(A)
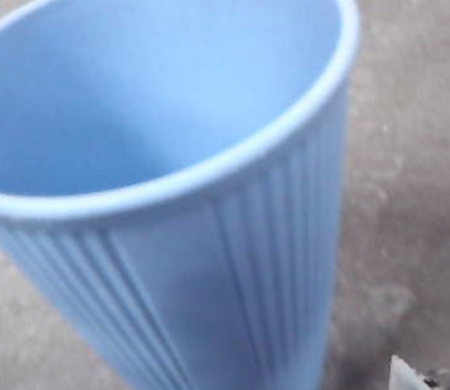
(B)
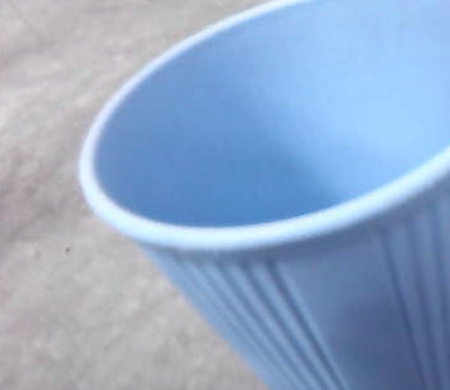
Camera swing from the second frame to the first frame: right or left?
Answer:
right
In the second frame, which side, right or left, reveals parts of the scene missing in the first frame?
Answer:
left
